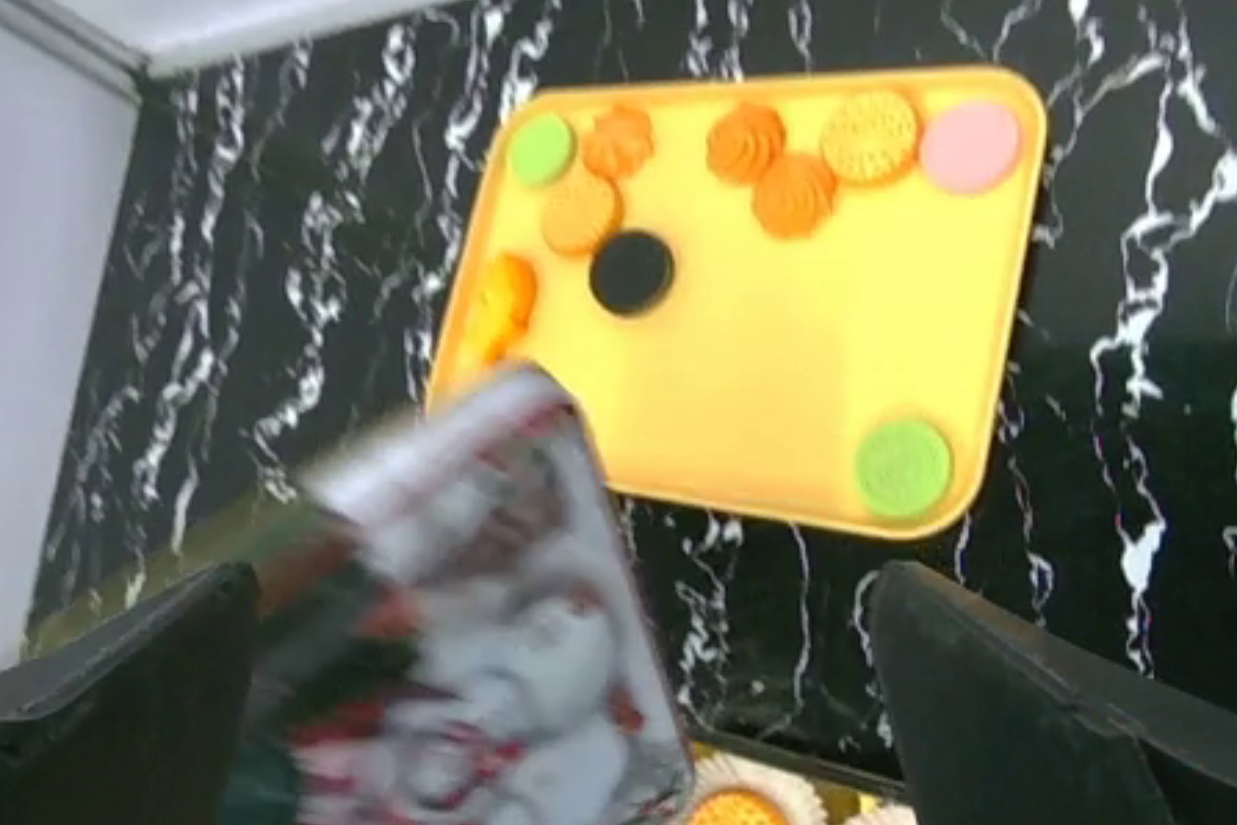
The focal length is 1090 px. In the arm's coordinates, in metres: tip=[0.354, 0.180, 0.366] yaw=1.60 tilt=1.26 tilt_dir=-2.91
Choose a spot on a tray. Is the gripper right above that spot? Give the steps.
Tray: at (828, 339)
Spot straight below the gripper: (1018, 738)
Gap right in the picture ≈ -0.060 m
Gap up in the picture ≈ 0.186 m
Picture right, in the arm's axes = (cos(yaw), sin(yaw)) = (cos(1.60), sin(1.60)) = (-0.029, 1.000)
Picture up, in the arm's axes = (-sin(yaw), cos(yaw)) = (-1.000, -0.029)
Move = gap right * picture right + gap up * picture up = -0.060 * (-0.029, 1.000) + 0.186 * (-1.000, -0.029) = (-0.184, -0.065) m
New position = tip + move = (0.354, 0.180) + (-0.184, -0.065) = (0.170, 0.115) m
Length of the move = sqrt((-0.184)^2 + (-0.065)^2) = 0.195 m
Lined up (within 0.02 m)? 0.195 >= 0.02, so no
